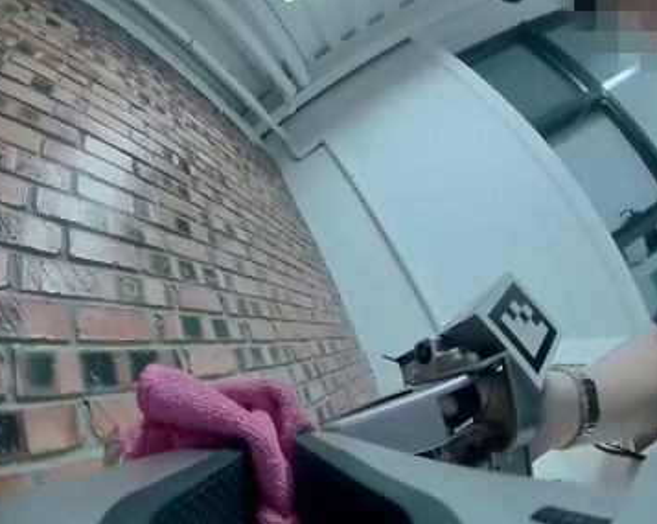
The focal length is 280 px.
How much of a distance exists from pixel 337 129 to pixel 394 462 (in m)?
2.081

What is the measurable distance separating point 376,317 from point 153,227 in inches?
49.84

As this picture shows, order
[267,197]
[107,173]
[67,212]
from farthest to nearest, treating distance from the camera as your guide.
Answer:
1. [267,197]
2. [107,173]
3. [67,212]

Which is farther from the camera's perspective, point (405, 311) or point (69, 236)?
point (405, 311)

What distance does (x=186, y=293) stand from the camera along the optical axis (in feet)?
1.504

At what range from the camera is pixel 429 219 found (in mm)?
1553

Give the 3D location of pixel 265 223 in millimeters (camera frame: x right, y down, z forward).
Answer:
(-242, -156, 1077)

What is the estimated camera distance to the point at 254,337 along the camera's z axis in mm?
595

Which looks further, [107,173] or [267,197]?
[267,197]

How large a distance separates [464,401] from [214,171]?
0.937 meters

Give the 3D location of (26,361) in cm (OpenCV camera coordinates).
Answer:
(-29.8, 9.1, 16.5)

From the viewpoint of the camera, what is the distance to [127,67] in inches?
26.78

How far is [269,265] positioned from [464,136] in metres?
1.457

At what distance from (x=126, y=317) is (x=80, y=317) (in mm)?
69

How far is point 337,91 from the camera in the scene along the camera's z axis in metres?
1.988

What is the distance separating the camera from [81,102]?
417mm

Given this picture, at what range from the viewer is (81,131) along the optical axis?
1.267 feet

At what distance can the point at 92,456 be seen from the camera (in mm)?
177

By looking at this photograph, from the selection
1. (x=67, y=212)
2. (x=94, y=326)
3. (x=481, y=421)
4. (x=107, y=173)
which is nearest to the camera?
(x=481, y=421)

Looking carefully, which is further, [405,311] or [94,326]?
[405,311]

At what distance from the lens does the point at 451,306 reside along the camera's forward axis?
1.403m

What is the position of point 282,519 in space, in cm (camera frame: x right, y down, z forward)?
(-1.3, 9.5, 7.6)

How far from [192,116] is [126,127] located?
1.654 ft
